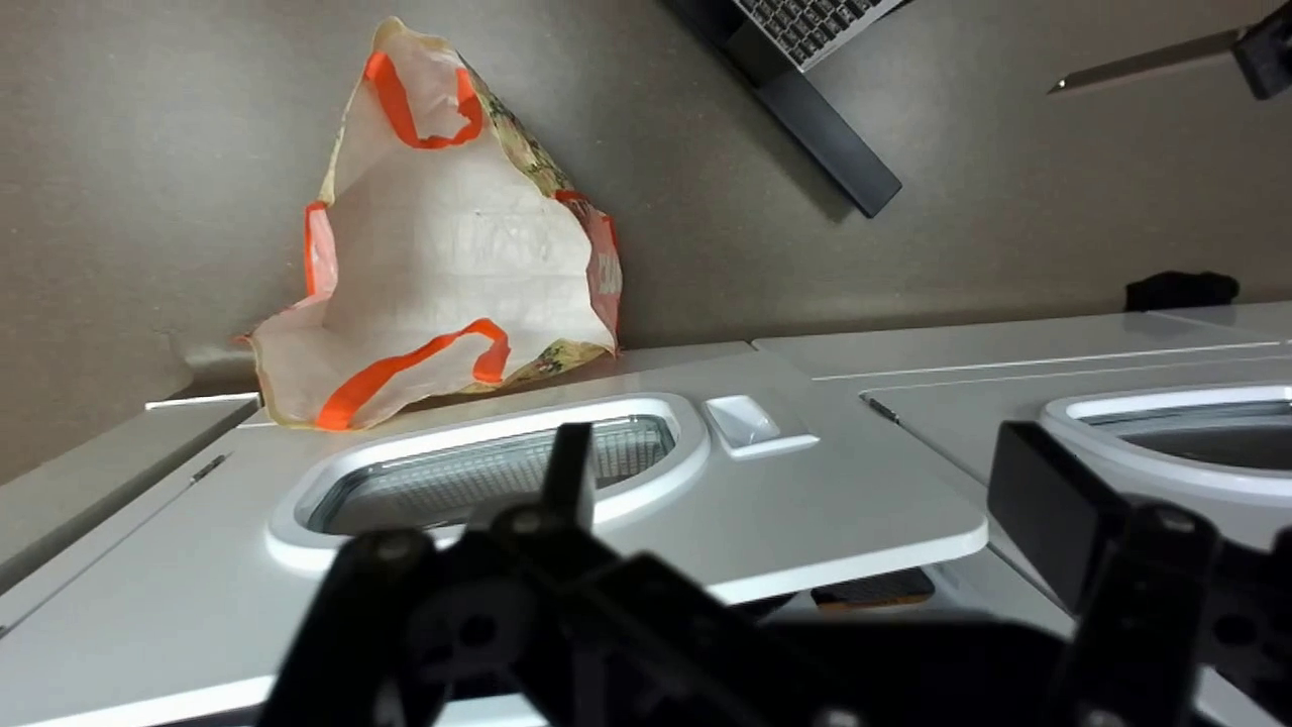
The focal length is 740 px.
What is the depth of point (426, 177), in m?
1.06
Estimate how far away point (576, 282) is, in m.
1.16
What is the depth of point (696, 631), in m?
0.09
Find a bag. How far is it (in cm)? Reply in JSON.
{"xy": [464, 281], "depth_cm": 115.1}
